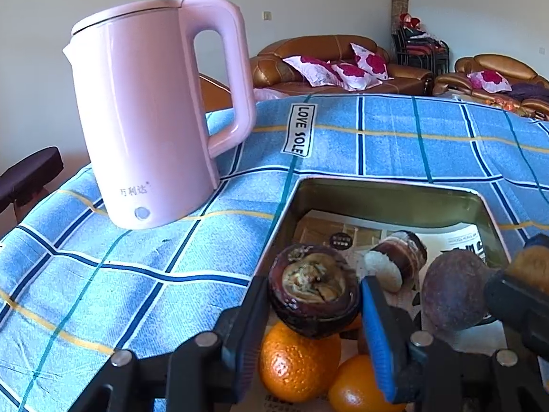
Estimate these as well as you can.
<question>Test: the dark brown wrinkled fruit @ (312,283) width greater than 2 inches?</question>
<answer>no</answer>
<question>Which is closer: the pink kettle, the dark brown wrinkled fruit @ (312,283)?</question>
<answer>The dark brown wrinkled fruit sits closer.</answer>
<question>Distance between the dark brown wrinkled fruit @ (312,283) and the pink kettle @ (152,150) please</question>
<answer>roughly 8 inches</answer>
